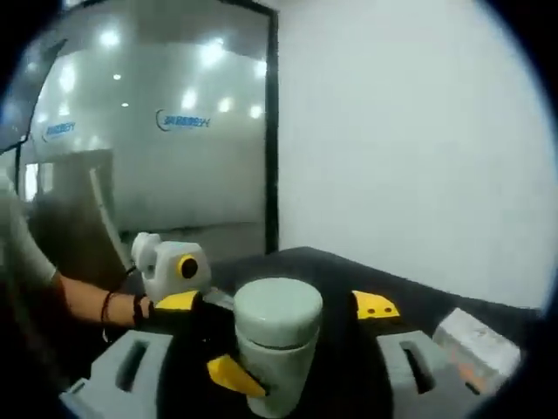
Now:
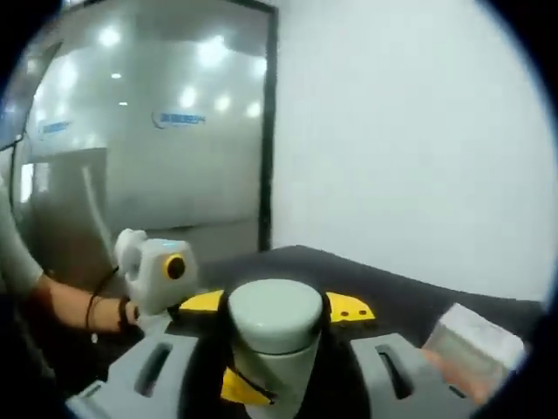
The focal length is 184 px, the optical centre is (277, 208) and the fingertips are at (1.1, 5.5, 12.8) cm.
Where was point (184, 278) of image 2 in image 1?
[196, 277]
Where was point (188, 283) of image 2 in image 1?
[200, 281]
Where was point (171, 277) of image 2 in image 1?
[184, 276]
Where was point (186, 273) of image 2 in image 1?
[198, 273]
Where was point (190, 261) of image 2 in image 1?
[202, 262]
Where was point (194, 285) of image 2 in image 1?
[206, 284]
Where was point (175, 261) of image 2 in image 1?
[188, 261]
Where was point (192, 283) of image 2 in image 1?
[204, 281]
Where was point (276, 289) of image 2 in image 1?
[279, 287]
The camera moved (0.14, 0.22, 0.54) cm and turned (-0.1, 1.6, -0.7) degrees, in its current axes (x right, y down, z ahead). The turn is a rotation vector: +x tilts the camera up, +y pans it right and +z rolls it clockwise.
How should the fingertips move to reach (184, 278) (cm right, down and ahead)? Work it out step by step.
Same point in image 1: (196, 277)
Lens distortion: too large to triangulate
Depth by eye ≈ 15.3 cm
Right of the camera ≈ -9.0 cm
Down from the camera ≈ 6.7 cm
Offset = (right, down, depth) - fingertips = (-9.0, 6.7, 15.3) - (1.1, 5.5, 12.8) = (-10.1, 1.2, 2.5) cm
Between the fingers? no
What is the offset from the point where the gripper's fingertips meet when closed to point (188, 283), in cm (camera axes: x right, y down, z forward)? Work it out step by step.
Same point in image 1: (200, 281)
Lens distortion: too large to triangulate
Depth by eye ≈ 15.7 cm
Right of the camera ≈ -8.8 cm
Down from the camera ≈ 7.4 cm
Offset = (right, down, depth) - fingertips = (-8.8, 7.4, 15.7) - (1.1, 5.5, 12.8) = (-9.9, 1.9, 2.9) cm
Between the fingers? no
